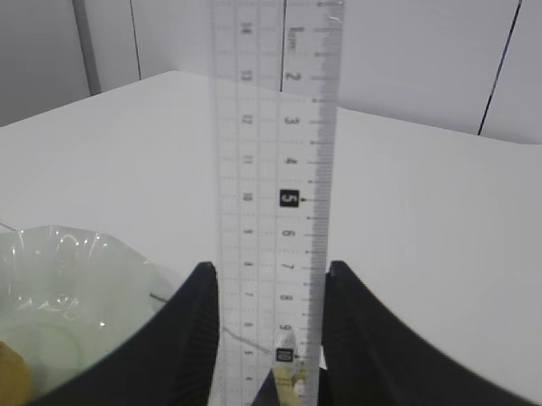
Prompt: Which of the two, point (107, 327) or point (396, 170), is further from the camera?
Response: point (396, 170)

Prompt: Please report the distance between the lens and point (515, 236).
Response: roughly 473 mm

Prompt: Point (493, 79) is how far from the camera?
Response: roughly 692 mm

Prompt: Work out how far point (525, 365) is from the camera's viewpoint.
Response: roughly 328 mm

